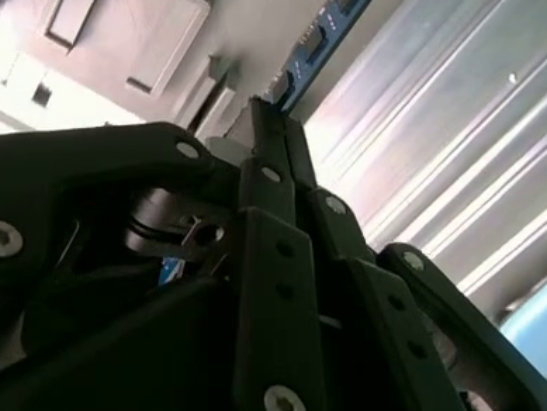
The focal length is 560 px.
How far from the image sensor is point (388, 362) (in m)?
0.09

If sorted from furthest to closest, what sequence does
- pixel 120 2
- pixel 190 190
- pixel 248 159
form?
pixel 120 2 → pixel 248 159 → pixel 190 190

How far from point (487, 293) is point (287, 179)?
0.28m

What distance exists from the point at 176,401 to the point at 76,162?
0.148 feet

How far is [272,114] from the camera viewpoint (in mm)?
165

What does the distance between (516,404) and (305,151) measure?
8.2 centimetres

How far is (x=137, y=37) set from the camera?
0.26m

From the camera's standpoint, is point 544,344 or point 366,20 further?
point 544,344

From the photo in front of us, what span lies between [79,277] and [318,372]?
47 millimetres

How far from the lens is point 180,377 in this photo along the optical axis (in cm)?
7.2

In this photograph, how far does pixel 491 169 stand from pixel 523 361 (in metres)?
0.22

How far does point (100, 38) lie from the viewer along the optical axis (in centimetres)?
26.2

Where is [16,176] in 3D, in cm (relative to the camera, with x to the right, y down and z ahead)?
(-4.0, -0.4, 8.3)

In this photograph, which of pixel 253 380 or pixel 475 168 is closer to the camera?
pixel 253 380

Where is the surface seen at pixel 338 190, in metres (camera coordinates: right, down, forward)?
(0.036, -0.009, 0.322)

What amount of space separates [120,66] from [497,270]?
0.26 m

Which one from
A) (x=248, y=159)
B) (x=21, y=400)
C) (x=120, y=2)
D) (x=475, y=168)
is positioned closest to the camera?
(x=21, y=400)

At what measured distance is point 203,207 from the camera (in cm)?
11.4

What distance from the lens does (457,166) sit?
31.5 cm

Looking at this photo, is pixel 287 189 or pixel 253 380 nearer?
pixel 253 380

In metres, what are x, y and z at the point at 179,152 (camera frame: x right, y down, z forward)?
(-0.019, -0.011, 0.112)

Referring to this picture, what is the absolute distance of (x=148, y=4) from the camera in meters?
0.25

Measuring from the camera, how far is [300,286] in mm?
91
